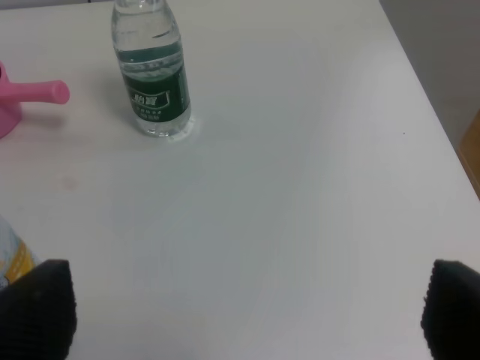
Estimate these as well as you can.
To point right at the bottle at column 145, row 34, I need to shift 3.3 inches left and 1.7 inches up.
